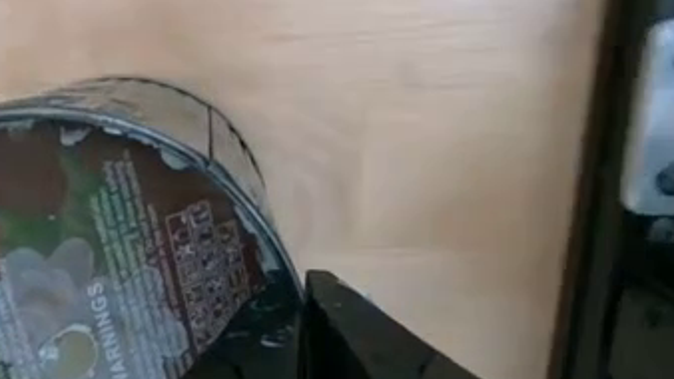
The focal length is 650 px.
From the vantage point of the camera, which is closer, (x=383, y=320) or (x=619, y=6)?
(x=383, y=320)

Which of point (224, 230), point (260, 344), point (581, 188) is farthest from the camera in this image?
point (581, 188)

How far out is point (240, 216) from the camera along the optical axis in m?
0.098

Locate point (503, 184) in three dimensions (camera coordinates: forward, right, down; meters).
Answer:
(0.211, 0.050, -0.002)

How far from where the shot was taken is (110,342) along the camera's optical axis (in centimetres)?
9.7

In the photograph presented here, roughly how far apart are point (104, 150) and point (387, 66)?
116 millimetres

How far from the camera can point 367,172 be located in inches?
7.82

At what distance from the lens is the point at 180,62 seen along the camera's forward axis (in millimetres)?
175

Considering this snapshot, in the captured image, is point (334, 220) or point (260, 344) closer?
point (260, 344)

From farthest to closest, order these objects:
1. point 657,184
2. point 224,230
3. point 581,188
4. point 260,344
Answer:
point 581,188, point 657,184, point 224,230, point 260,344

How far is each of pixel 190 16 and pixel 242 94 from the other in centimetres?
2.6

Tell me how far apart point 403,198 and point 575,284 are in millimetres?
68

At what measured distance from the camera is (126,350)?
9.7 cm

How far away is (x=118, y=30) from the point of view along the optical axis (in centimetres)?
16.9

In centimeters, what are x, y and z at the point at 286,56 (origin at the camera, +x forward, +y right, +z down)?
(18.3, -1.5, -3.8)

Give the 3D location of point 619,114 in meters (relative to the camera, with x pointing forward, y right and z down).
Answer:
(0.204, 0.081, -0.022)

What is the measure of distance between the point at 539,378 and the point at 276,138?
126 mm

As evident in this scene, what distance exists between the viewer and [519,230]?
217 mm

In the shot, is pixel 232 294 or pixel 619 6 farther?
pixel 619 6

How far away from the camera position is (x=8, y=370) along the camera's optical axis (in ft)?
0.307

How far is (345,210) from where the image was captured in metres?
0.200

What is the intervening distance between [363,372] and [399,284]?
142 mm

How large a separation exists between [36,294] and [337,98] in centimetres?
11.5
